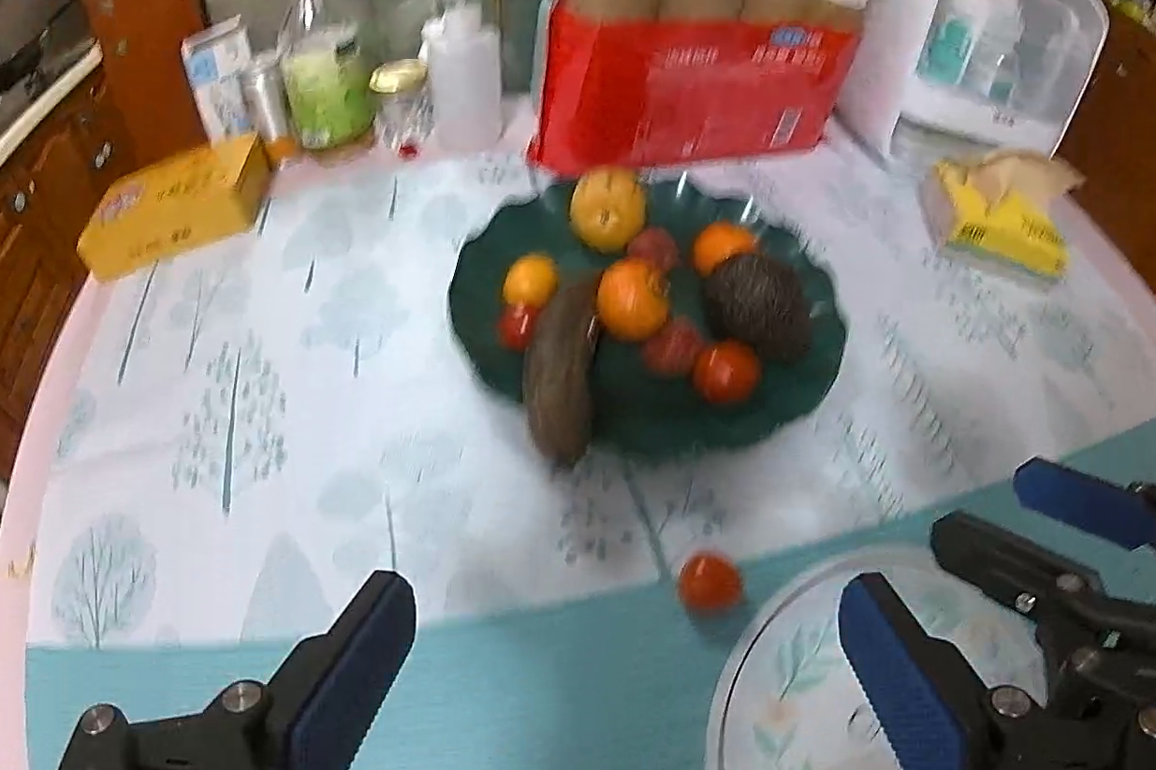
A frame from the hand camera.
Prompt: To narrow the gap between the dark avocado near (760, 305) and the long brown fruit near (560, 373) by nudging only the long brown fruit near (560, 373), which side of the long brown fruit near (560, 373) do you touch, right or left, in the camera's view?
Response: left

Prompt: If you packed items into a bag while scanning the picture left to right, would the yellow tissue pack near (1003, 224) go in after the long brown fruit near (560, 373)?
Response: yes

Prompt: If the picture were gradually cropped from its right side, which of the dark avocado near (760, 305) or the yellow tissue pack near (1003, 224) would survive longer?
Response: the dark avocado

